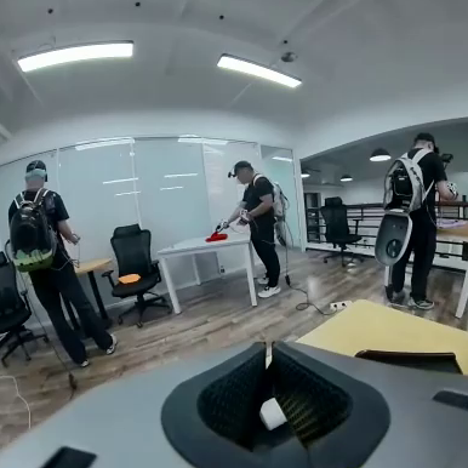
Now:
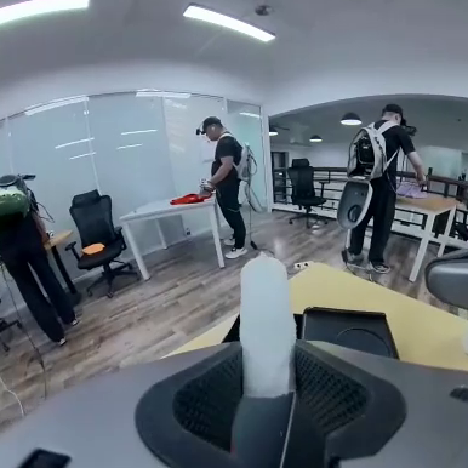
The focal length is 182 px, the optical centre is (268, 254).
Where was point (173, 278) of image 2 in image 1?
[204, 314]
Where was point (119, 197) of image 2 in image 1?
[159, 233]
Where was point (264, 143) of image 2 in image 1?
[297, 185]
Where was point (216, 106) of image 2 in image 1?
[251, 151]
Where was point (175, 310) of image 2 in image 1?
[202, 348]
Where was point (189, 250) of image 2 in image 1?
[222, 287]
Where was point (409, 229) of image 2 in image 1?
[450, 262]
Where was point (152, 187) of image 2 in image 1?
[190, 225]
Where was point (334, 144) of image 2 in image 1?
[366, 182]
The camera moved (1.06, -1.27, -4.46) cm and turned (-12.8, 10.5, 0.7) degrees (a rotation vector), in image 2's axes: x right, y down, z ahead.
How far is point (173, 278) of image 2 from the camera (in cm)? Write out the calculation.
Match in image 1: (204, 314)
Lens distortion: too large to triangulate
Depth ≈ 188.8 cm
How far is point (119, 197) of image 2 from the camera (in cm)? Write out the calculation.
Match in image 1: (159, 233)
Lens distortion: too large to triangulate
Depth ≈ 204.1 cm
